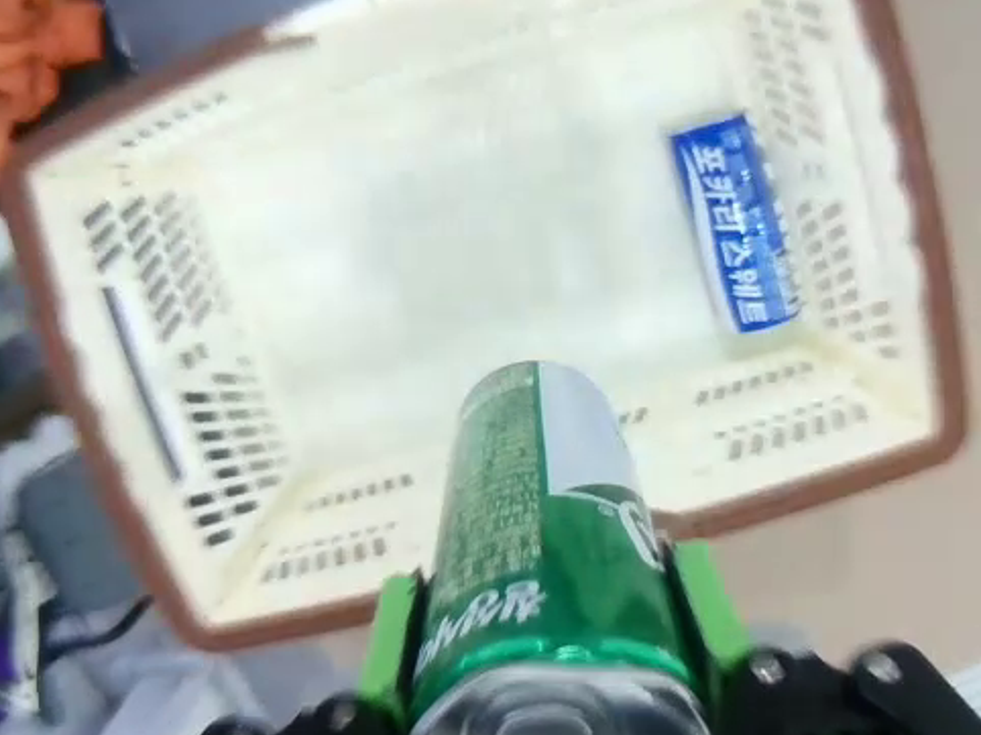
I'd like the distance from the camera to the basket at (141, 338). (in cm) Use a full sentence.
From the lens, the basket at (141, 338) is about 34.9cm away.
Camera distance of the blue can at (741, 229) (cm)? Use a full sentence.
The distance between the lens and the blue can at (741, 229) is 41.7cm.
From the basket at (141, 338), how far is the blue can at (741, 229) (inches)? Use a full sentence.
The distance of the basket at (141, 338) from the blue can at (741, 229) is about 13.4in.
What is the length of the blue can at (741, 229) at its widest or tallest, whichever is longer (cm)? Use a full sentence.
The longest measurement of the blue can at (741, 229) is around 12.9cm.
